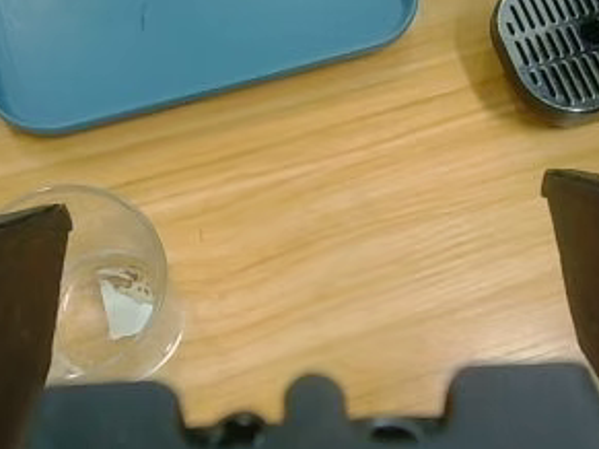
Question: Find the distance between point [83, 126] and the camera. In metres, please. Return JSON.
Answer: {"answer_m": 0.314}

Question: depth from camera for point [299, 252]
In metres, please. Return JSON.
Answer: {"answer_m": 0.307}

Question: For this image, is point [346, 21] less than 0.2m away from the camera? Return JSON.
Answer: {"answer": false}

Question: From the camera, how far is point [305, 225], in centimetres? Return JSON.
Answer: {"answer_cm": 31.1}

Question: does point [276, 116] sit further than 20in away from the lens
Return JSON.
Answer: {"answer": false}

